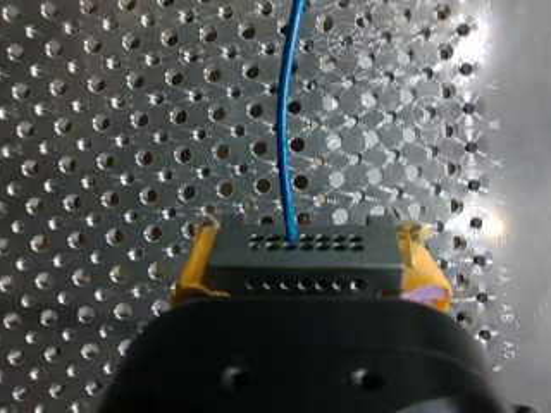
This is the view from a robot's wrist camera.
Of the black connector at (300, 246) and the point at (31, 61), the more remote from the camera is the point at (31, 61).
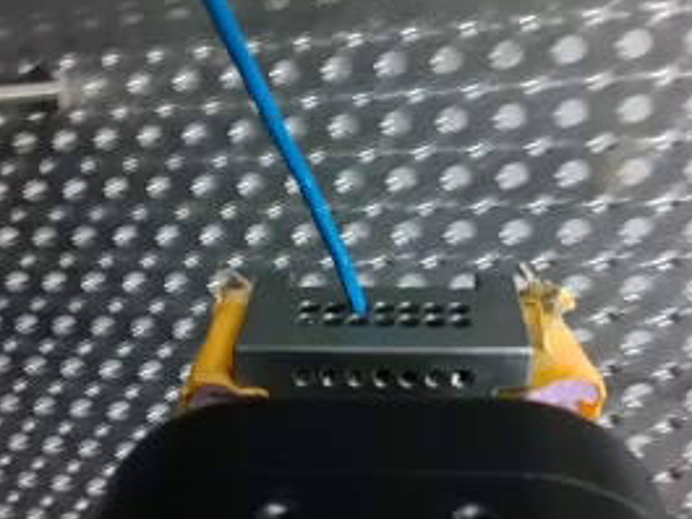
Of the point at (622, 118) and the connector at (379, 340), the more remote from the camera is the point at (622, 118).
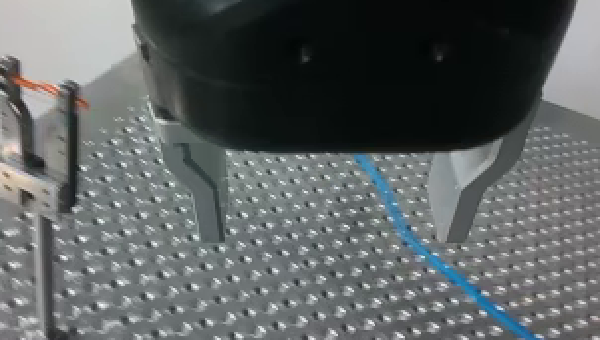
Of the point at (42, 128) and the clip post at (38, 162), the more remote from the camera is the point at (42, 128).
